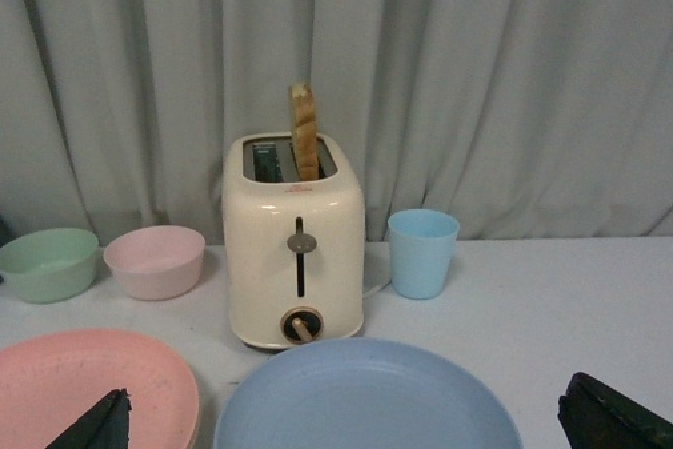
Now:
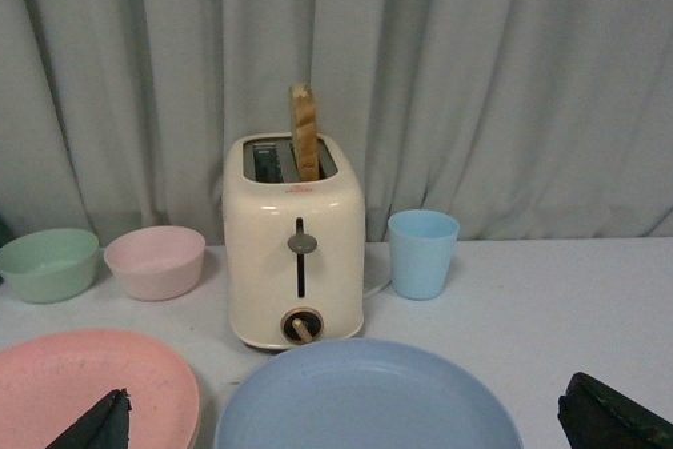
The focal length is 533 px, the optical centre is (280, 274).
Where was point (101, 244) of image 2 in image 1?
[101, 244]
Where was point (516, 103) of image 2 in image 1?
[516, 102]
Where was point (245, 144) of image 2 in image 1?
[245, 144]
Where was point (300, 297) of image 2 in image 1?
[300, 297]
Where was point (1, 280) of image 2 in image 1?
[1, 280]
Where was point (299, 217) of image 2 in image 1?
[298, 217]
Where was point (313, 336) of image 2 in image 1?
[313, 335]
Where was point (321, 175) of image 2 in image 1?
[321, 174]
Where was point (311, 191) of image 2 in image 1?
[310, 190]
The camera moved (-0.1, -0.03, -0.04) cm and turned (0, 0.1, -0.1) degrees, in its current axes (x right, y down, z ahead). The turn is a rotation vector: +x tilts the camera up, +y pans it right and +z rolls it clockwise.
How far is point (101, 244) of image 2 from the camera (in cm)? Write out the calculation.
Match in image 1: (101, 244)
Lens distortion: small
Without the rotation = (101, 244) rotated by (0, -0.1, 0.1) degrees = (100, 244)
Disparity in x = 100 − 101 = -1 px, too small to triangulate
Estimated depth ≈ 73.1 cm
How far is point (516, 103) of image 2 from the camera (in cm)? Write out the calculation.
Match in image 1: (516, 102)
Lens distortion: small
Without the rotation = (516, 102) rotated by (0, -0.1, 0.1) degrees = (515, 103)
Disparity in x = 515 − 516 = -1 px, too small to triangulate
Estimated depth ≈ 61.3 cm
